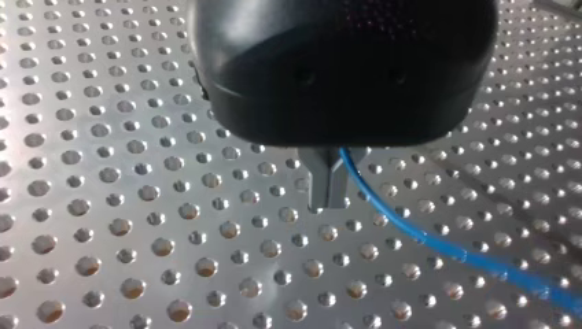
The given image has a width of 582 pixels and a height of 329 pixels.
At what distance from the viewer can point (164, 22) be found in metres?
0.265

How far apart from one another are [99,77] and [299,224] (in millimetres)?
136

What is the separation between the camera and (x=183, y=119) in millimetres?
219

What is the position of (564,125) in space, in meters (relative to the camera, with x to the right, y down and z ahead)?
(0.178, -0.035, 0.277)

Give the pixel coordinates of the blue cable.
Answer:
(412, 229)

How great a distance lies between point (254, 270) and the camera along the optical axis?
175mm

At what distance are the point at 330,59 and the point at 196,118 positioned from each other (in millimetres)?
160

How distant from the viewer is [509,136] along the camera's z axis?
0.857 feet

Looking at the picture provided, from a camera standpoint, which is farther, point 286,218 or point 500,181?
point 500,181

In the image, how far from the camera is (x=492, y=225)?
21.3 cm

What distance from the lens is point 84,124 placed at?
205 mm

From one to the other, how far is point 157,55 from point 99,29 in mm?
40

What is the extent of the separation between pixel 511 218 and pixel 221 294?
6.04 inches

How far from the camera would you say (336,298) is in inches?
6.87

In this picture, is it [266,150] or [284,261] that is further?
[266,150]

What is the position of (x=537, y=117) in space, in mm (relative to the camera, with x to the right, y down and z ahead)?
(160, -40, 277)

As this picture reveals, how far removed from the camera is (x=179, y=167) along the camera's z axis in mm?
202
